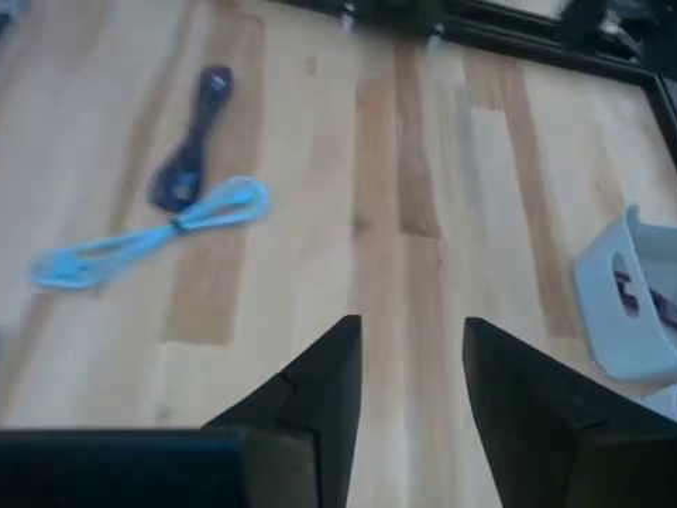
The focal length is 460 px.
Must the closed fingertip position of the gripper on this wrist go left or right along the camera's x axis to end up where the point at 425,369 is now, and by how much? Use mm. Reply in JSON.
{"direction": "right", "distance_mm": 48}

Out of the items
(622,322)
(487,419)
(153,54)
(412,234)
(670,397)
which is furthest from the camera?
(153,54)

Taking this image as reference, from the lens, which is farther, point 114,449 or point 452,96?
point 452,96

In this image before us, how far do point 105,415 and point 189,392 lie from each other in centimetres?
5.0

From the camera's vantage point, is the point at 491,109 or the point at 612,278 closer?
the point at 612,278

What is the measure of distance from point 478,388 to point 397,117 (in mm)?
416

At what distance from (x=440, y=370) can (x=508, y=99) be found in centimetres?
34.0

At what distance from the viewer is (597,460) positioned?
0.053 metres

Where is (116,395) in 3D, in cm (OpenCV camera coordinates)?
(-14.1, 9.0, 30.3)

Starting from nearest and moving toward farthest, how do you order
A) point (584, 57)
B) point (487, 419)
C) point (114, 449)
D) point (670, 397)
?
point (114, 449), point (487, 419), point (670, 397), point (584, 57)

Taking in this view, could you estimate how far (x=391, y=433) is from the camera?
1.049 feet

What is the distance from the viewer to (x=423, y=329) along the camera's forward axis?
363mm

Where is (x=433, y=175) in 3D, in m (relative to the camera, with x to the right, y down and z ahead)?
(0.093, -0.076, 0.444)

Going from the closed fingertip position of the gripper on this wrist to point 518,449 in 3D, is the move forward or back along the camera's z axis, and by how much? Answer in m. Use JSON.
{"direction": "back", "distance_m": 0.034}

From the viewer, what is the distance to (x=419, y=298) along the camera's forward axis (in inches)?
14.81

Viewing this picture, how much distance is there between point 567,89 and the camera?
55.3cm

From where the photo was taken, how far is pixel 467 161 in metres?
0.462

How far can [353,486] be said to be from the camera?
0.300 m

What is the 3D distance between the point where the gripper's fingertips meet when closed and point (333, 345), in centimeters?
2.7

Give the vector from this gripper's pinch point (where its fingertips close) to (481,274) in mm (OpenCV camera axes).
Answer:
(108, -2, 291)

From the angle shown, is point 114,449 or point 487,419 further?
point 487,419

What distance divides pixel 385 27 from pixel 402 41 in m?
0.027

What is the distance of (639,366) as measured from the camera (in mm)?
334

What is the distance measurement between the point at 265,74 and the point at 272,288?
0.233 metres

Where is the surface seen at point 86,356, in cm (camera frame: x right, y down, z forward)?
(-16.3, 6.7, 31.1)

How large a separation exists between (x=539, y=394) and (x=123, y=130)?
41.5cm

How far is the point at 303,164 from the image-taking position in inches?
16.57
